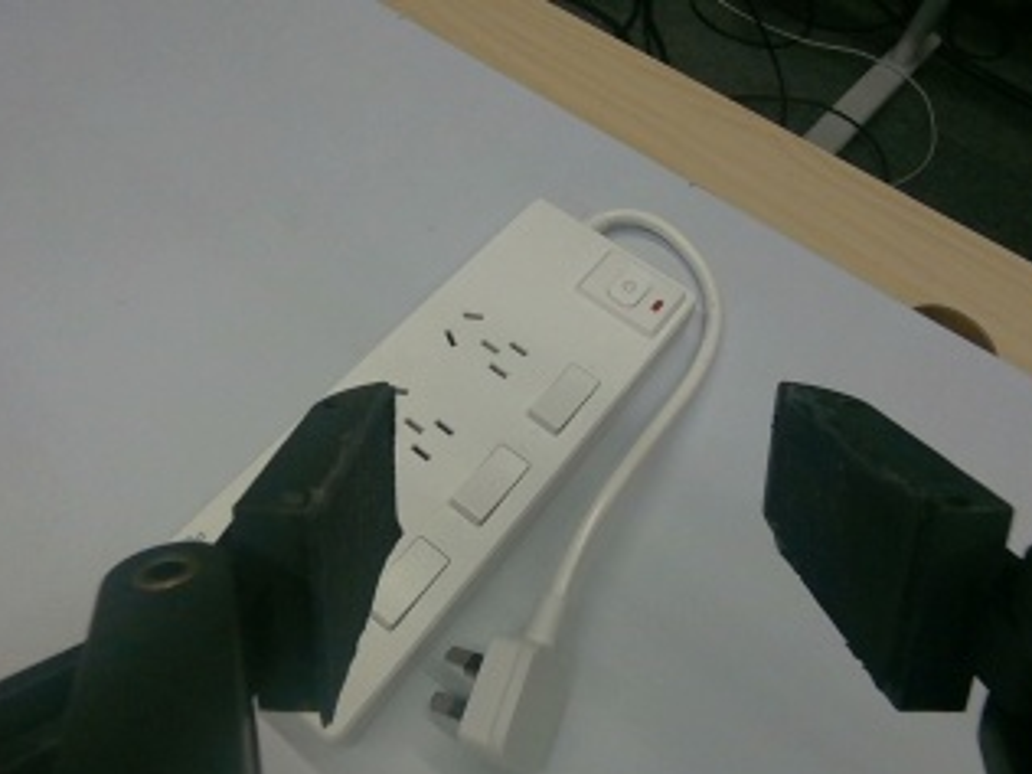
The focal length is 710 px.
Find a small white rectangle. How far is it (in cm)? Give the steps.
Position in the image: (501, 468)
Endpoints: (464, 515), (515, 452)
Apparent size = √((515 − 464)² + (515 − 452)²) = 81 px
True size ≈ 2.9 cm
Depth = focal length × true size / apparent size = 710 × 2.9 / 81 = 25.4 cm
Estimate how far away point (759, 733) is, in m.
0.237
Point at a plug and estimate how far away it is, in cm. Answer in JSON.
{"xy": [507, 716], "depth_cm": 20.3}
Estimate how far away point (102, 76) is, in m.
0.368
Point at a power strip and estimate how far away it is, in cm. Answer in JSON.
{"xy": [520, 351], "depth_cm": 27.5}
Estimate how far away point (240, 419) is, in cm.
27.9
